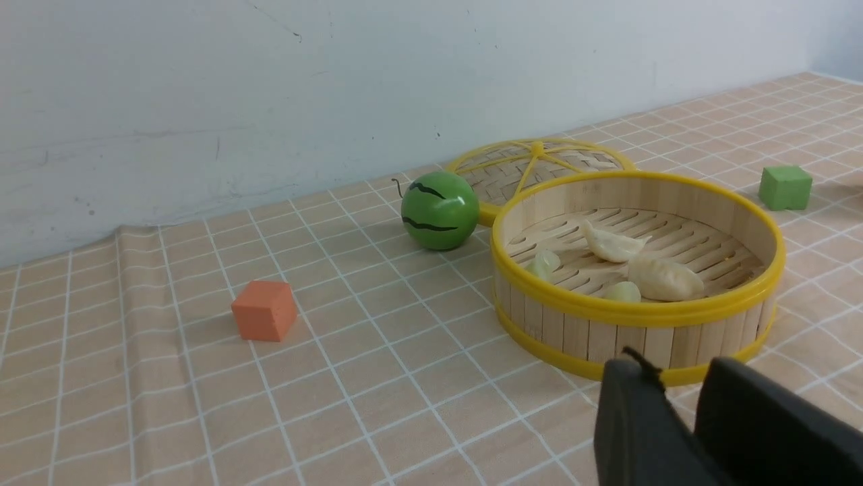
Query: After rotating this photo by 180 degrees, is the green cube @ (x=786, y=181) to the left or right of the orange cube @ (x=261, y=308)?
a. left
b. right
Result: a
Query: If the gripper were lined up over the orange cube @ (x=261, y=308) but meant to reach the green cube @ (x=786, y=181), which way should it shift in the image, left or right?
a. left
b. right
Result: b
